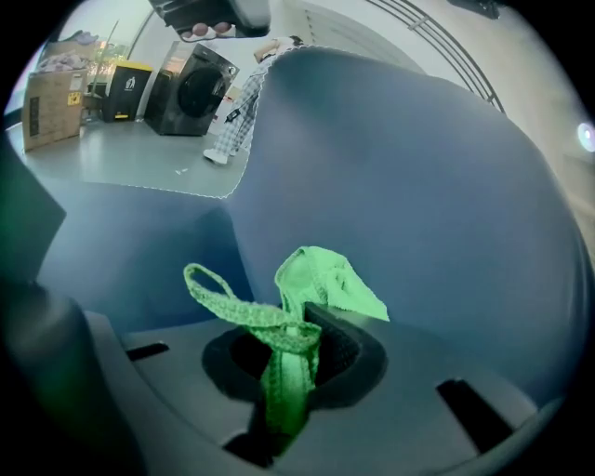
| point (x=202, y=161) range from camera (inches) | 38.1 |
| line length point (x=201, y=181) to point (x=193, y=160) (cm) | 30.9 |
